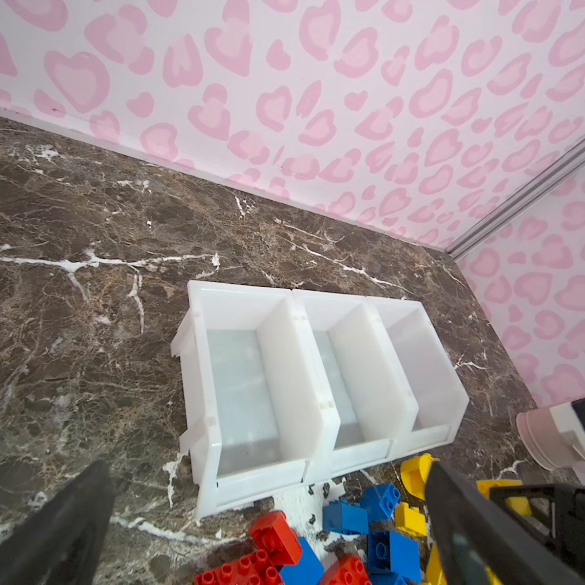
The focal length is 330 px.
**Question:** To get my fingers lined up with the yellow brick @ (409, 518), which way and how far do I move sideways (cm)? No need to be exact.
**Answer:** Roughly 16 centimetres to the right.

**Question:** Suppose you drive the end effector forward by 30 centimetres. Would you still come up short of the yellow brick @ (409, 518)?
**Answer:** no

**Question:** need to line the fingers up with the blue lego @ (344, 516), which way, left or right?
**Answer:** Right, that's it.

**Question:** How far should you strafe to line up with the blue brick @ (393, 555) (cm)? No need to be exact.
**Answer:** 12 centimetres to the right or so.

**Question:** Give the along-axis distance from the fingertip plane to the blue brick @ (393, 555). (Unit: cm) No need to be exact.
**Answer:** The blue brick @ (393, 555): 11 centimetres.

**Question:** Along the gripper's forward direction, how far do the fingertips have left to the blue lego @ (344, 516) (cm)? No need to be exact.
**Answer:** About 13 centimetres along the axis.

